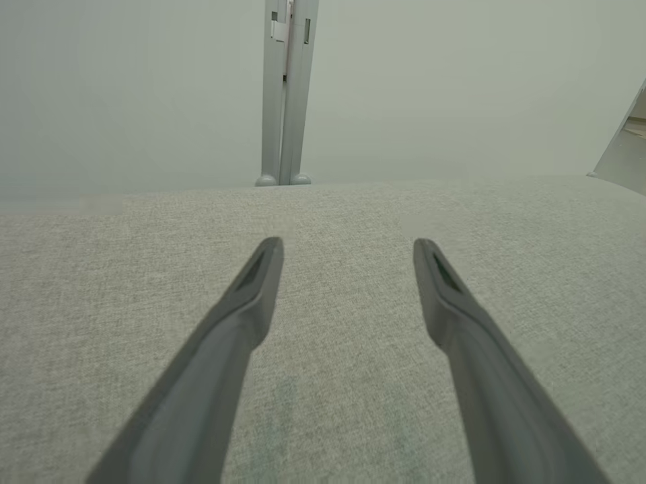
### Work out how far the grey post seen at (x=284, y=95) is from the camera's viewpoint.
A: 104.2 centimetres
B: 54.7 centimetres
B: 54.7 centimetres

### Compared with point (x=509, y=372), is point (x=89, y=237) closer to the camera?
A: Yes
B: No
B: No

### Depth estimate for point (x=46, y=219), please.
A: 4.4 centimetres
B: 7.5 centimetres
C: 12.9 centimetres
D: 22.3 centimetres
D: 22.3 centimetres

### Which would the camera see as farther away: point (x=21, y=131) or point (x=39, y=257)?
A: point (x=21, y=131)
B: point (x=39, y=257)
A: point (x=21, y=131)

